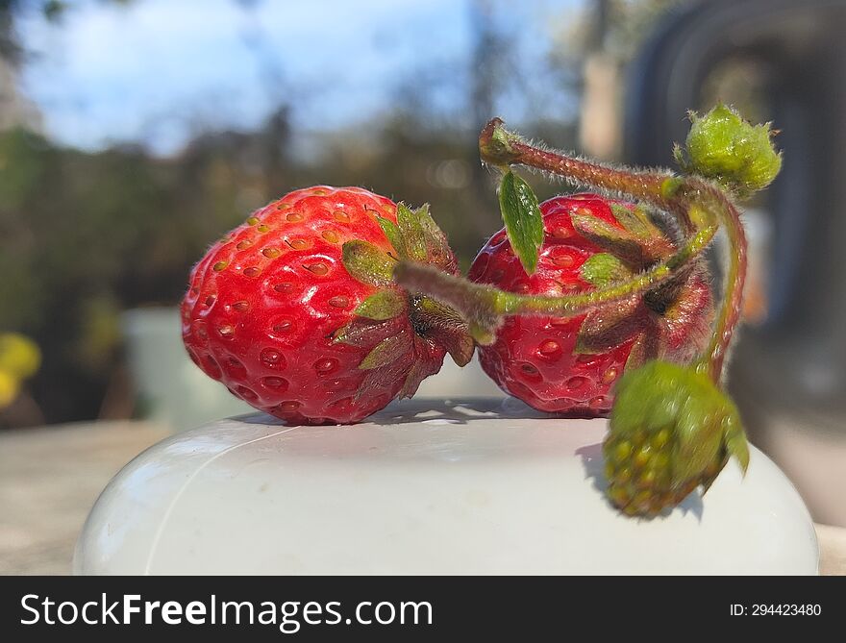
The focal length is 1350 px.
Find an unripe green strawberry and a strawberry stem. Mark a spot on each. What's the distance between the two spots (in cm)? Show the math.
Unripe green strawberry: pixel (668, 436), depth ~ 11.6 cm
Strawberry stem: pixel (512, 303), depth ~ 12.4 cm
Offset in the image plane ~ 1.7 cm
Depth offset = 12.4 - 11.6 = 0.8 cm
Straight-line distance = sqrt(offset in the image plane**2 + depth offset**2) = sqrt(1.7**2 + 0.8**2) = 1.9 cm
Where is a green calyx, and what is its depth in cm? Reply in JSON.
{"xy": [399, 301], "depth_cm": 13.9}
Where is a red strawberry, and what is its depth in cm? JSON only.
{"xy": [320, 307], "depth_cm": 14.1}
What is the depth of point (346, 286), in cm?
14.1
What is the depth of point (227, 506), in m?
0.129
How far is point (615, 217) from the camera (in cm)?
14.3
